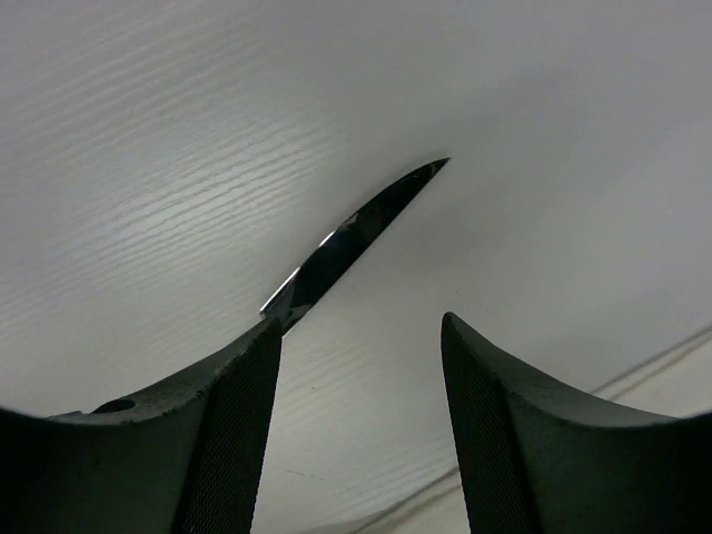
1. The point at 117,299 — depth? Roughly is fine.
Depth: 8 inches.
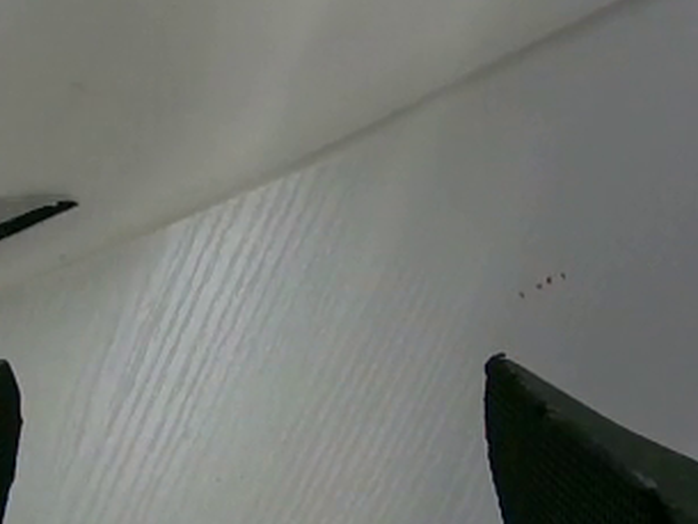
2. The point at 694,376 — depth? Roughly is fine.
Depth: 10 inches.
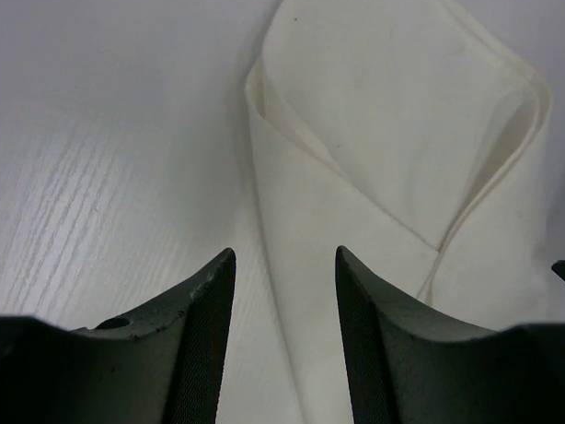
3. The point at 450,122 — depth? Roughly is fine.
Depth: 10 inches.
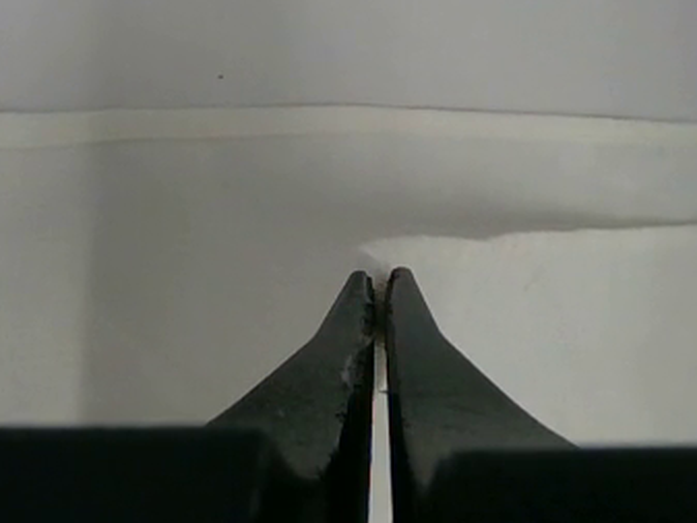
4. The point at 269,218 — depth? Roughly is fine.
Depth: 10 inches.
